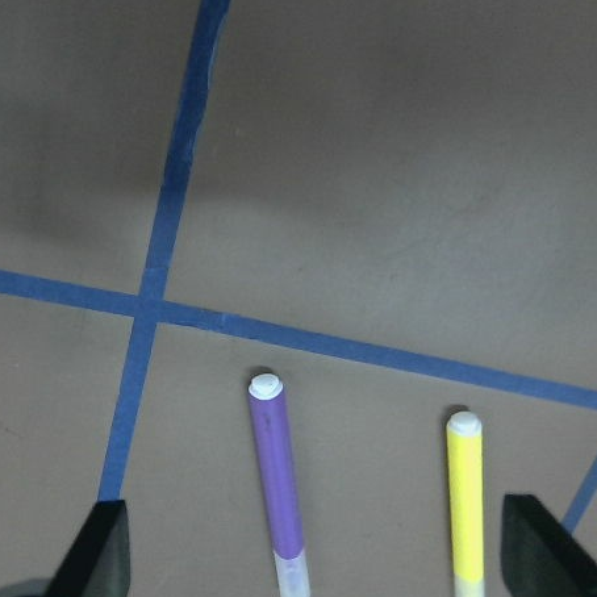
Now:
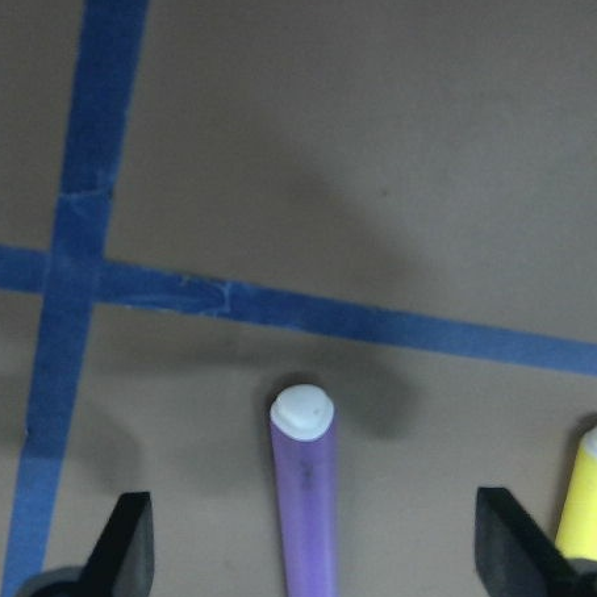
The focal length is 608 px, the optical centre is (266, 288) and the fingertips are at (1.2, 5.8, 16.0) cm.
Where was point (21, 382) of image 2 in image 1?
[119, 364]
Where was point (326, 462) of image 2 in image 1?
[279, 416]
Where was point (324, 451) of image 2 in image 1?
[277, 409]
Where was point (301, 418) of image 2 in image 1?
[263, 388]
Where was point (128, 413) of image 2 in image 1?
[172, 384]
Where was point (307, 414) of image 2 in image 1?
[265, 386]
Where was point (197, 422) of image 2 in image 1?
[213, 391]
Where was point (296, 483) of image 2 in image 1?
[263, 426]
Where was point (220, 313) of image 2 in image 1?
[220, 330]
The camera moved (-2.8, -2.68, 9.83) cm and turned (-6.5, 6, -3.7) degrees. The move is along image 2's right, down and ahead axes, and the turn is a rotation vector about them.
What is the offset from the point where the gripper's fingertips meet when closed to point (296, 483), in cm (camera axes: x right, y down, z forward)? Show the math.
Match in image 1: (263, 426)
Lens distortion: small
With the camera's turn undone = (263, 426) rotated by (6.5, -6, 3.7) degrees = (193, 353)
Parallax in y = 353 - 483 = -130 px
Pixels from centre = 353 - 288 = 65 px
Depth = (focal length · move down - pixels from centre · move ahead) / parallax = (608 · (-2.68) - 65 · 9.83) / (-130) = (-1629.44 - 638.95) / (-130) = -2268.39 / (-130) = 17.4 cm
Right of the camera = (x - centre x) · depth / focal length = (296 - 266) · 17.4 / 608 = 0.9 cm
Down from the camera = (y - centre y) · depth / focal length = (483 - 288) · 17.4 / 608 = 5.6 cm
From the fingertips = (right, down, depth) - fingertips = (0.9, 5.6, 17.4) - (1.2, 5.8, 16.0) = (-0.3, -0.2, 1.4) cm
Between the fingers? maybe
